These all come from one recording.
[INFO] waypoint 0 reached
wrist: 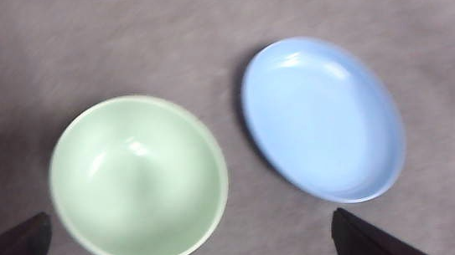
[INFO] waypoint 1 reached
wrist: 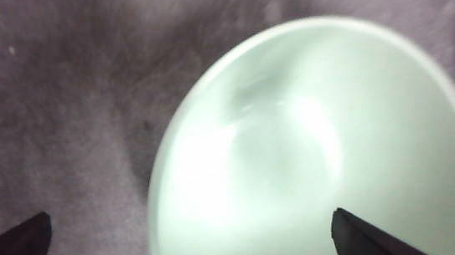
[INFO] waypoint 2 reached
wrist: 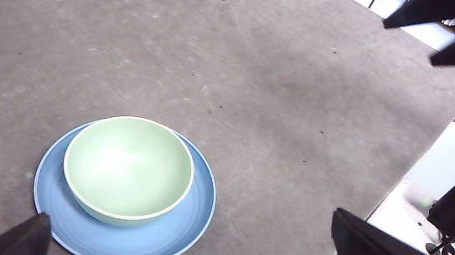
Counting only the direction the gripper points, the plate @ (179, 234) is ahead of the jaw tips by 25 centimeters.
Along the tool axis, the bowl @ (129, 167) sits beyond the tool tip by 32 centimeters.
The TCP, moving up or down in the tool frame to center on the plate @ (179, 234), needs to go 18 centimeters down.
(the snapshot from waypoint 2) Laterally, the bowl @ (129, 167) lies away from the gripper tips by 8 centimeters left.
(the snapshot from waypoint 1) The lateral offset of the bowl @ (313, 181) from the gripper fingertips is 6 centimeters right.
